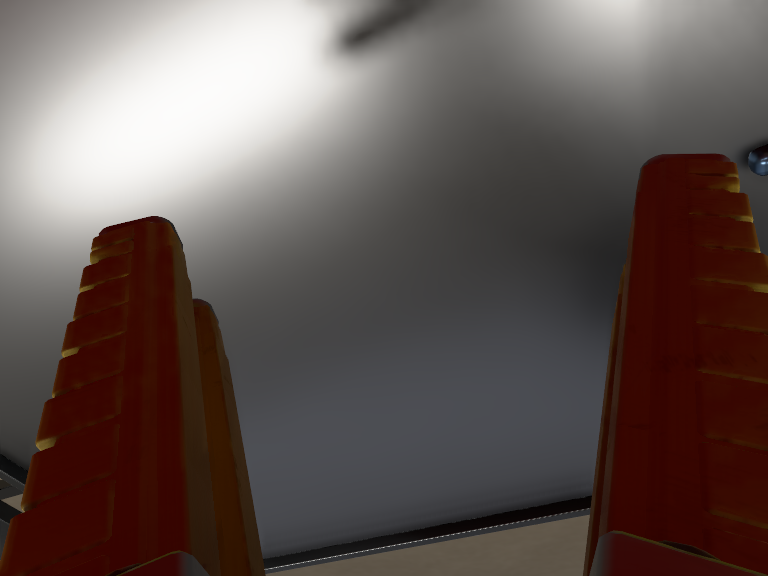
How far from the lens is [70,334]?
10.0 cm

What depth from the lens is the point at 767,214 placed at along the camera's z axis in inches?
13.09

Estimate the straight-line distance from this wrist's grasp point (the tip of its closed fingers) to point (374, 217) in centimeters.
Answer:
20.0

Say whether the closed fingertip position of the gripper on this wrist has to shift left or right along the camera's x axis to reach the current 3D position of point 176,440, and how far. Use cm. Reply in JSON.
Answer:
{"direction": "left", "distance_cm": 3.8}

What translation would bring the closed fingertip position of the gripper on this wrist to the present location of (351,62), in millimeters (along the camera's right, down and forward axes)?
(-24, -116, 134)

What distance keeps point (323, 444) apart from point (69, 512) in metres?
0.46

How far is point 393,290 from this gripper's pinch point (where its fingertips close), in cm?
23.5

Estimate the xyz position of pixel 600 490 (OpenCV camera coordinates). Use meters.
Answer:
(0.040, 0.037, 0.092)

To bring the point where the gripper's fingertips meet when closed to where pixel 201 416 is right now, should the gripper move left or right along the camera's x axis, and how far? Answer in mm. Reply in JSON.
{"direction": "left", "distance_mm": 40}

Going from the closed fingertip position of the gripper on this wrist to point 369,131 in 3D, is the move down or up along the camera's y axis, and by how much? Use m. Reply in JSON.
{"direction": "up", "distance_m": 0.085}

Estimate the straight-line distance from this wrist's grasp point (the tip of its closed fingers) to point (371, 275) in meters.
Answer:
0.23

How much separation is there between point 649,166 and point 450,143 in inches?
7.73

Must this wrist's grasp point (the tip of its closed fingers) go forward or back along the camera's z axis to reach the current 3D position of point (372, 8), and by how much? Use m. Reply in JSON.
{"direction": "forward", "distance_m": 0.117}

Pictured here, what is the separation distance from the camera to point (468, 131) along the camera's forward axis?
303 mm

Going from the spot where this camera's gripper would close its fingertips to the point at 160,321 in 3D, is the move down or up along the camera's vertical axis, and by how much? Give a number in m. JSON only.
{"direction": "down", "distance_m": 0.017}

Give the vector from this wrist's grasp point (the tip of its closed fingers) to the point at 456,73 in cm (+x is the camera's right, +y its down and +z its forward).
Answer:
(3.5, -11.0, 13.6)

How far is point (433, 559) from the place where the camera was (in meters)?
2.49

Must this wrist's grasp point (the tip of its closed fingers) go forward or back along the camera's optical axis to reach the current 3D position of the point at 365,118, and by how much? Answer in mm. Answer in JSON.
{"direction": "forward", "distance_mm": 154}

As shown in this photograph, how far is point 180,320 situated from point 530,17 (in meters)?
0.25

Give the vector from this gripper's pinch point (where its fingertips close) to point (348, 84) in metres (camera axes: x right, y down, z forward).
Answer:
(-0.026, -0.106, 0.142)
